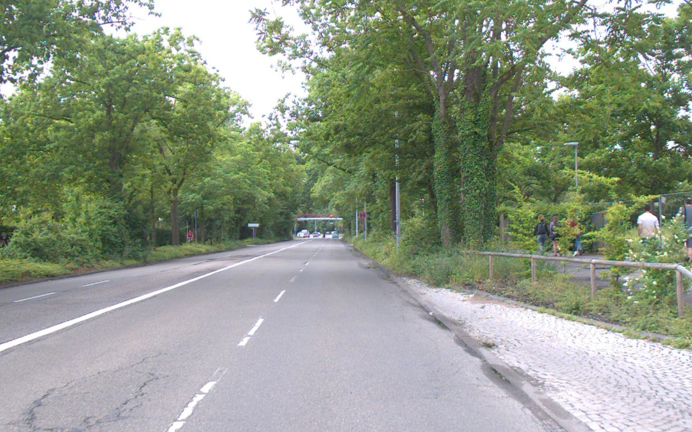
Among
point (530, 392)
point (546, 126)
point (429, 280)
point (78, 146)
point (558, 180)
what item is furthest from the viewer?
point (558, 180)

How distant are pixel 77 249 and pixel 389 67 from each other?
1718 centimetres

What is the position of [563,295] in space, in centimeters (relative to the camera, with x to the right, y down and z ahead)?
(394, 137, 1397)

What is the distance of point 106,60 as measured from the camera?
40.6 m

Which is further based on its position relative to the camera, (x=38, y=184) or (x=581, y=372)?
(x=38, y=184)

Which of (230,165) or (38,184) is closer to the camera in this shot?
(38,184)

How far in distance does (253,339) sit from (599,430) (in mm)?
5716

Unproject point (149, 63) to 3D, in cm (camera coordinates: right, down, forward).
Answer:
(-1025, -757, 4036)

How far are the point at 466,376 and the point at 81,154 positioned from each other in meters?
38.2

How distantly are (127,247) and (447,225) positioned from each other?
20609 mm

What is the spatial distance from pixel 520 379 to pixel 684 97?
27.7m

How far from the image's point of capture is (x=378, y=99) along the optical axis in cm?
2695

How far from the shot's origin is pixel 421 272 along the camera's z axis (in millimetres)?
22089

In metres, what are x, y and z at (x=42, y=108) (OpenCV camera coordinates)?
(-16.33, -5.53, 41.66)

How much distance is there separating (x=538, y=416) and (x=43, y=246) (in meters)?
27.7

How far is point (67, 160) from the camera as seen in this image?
40.4 m

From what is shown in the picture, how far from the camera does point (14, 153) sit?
139 ft

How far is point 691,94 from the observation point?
31.8 m

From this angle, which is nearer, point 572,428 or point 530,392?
point 572,428

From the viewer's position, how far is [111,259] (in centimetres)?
3818

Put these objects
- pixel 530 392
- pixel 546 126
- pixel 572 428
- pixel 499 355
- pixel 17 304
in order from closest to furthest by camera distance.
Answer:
1. pixel 572 428
2. pixel 530 392
3. pixel 499 355
4. pixel 17 304
5. pixel 546 126

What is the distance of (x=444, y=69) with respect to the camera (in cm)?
2548

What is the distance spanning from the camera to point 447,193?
2275cm
